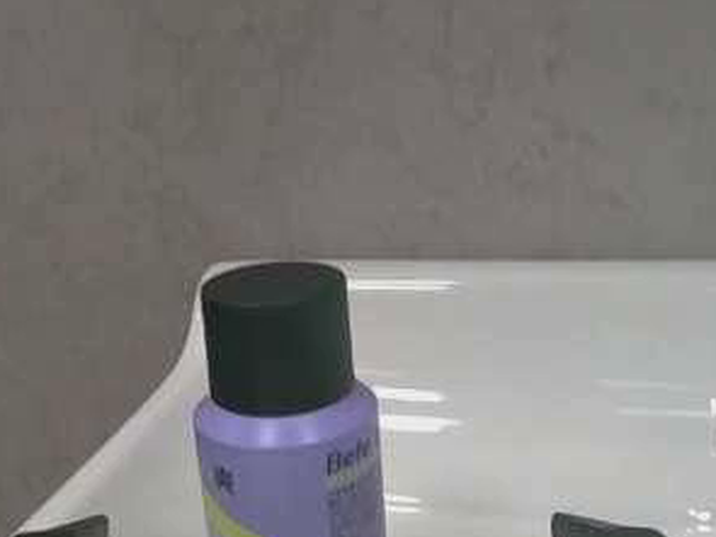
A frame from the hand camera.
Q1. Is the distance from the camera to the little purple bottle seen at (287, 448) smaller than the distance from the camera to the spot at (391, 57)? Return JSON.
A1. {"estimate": true}

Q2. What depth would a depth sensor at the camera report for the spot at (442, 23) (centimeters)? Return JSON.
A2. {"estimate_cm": 37.1}

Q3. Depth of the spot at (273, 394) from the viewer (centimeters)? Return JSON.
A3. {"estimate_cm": 20.6}

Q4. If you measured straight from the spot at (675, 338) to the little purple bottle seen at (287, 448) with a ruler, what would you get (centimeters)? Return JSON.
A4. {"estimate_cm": 19.9}

